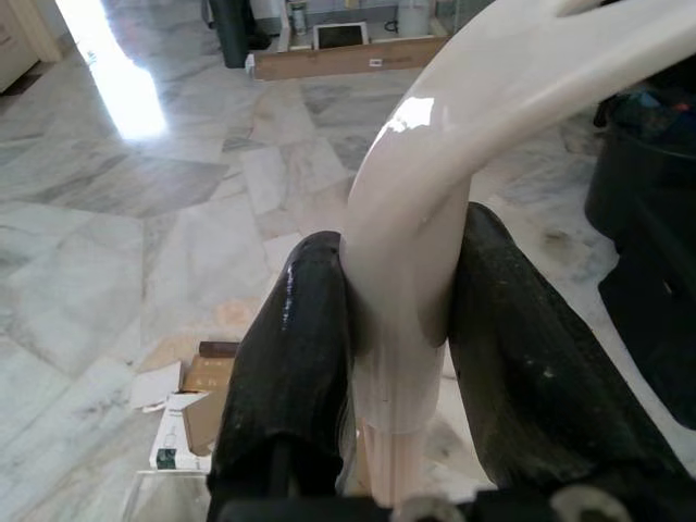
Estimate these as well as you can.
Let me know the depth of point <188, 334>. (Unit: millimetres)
934 millimetres
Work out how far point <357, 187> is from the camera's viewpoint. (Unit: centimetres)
6.9 centimetres
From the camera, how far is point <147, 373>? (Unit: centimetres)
86.4 centimetres
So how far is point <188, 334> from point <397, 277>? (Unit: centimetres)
94.7 centimetres
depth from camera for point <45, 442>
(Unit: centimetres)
79.1 centimetres
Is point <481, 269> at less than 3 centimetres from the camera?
No
